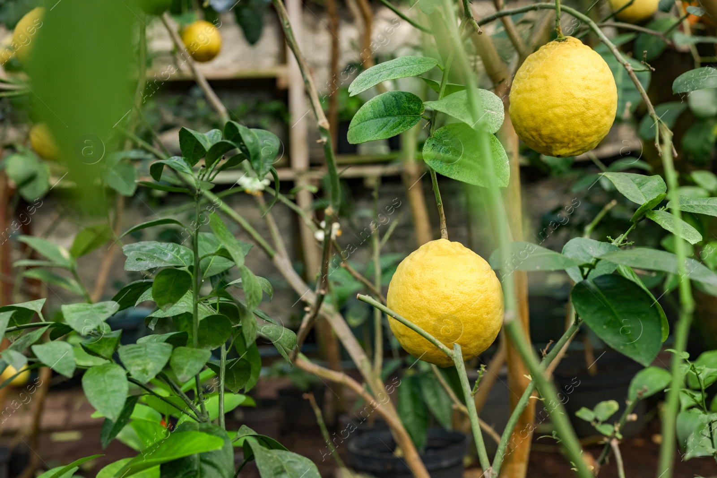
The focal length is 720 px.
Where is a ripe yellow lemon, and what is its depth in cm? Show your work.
Location: (445, 300)
Edge pixels: (424, 244), (468, 358)
Apparent size = √((468 − 424)² + (358 − 244)²) = 122 px
Real size ≈ 10.1 cm
Distance from the camera = focal length × real size ÷ apparent size = 720 × 10.1 ÷ 122 = 59.6 cm
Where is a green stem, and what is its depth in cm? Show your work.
Location: (196, 291)
Edge pixels: (198, 190), (204, 415)
Apparent size = √((204 − 198)² + (415 − 190)²) = 225 px
Real size ≈ 18.1 cm
Distance from the camera = focal length × real size ÷ apparent size = 720 × 18.1 ÷ 225 = 57.9 cm
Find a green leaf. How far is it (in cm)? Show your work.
Location: (620, 315)
Edge pixels: (583, 281), (658, 351)
Apparent size = √((658 − 583)² + (351 − 281)²) = 103 px
Real size ≈ 7.3 cm
Distance from the camera = focal length × real size ÷ apparent size = 720 × 7.3 ÷ 103 = 51.0 cm
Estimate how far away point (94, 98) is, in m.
0.238
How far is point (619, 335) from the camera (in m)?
0.498
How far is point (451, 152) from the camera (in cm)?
55.5
